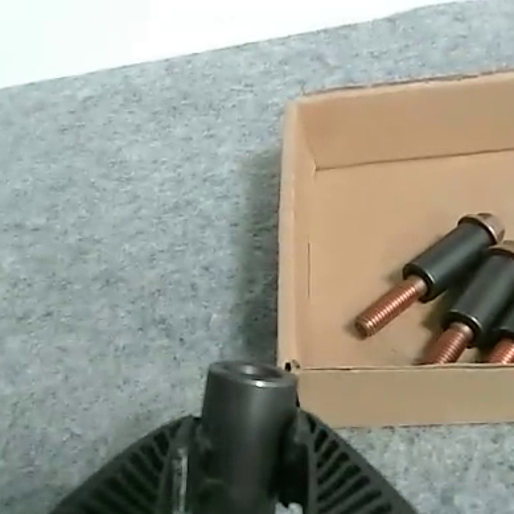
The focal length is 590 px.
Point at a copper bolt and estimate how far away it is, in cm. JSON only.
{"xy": [404, 293], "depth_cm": 23.2}
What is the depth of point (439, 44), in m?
0.372
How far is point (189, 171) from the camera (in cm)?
32.4
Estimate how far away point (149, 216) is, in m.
0.303
